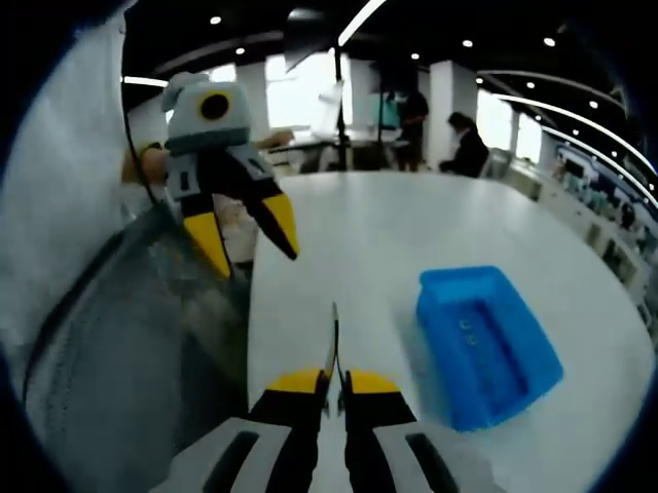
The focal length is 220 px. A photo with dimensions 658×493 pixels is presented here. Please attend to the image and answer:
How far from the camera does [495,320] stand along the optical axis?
212 mm

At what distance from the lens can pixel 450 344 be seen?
0.526ft

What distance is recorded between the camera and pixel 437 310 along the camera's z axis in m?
0.185

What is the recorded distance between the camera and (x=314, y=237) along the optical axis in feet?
1.226

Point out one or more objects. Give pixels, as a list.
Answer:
- tweezers (334, 337)

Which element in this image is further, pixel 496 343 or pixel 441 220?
pixel 441 220

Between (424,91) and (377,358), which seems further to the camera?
(424,91)

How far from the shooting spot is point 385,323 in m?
0.232

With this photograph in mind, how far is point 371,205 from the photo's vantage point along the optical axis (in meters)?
0.486

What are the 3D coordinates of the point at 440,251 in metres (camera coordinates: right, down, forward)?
(0.187, -0.020, 0.342)

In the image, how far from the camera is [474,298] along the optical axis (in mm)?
241

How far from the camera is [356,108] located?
10.450ft

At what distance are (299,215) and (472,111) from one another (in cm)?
398.5

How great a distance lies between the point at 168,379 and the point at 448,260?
413 millimetres

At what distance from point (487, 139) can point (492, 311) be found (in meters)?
5.048

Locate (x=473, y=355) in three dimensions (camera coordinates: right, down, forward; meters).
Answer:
(0.153, 0.101, 0.183)

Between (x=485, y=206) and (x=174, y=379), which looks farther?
(x=485, y=206)

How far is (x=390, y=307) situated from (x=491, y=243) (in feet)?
0.998
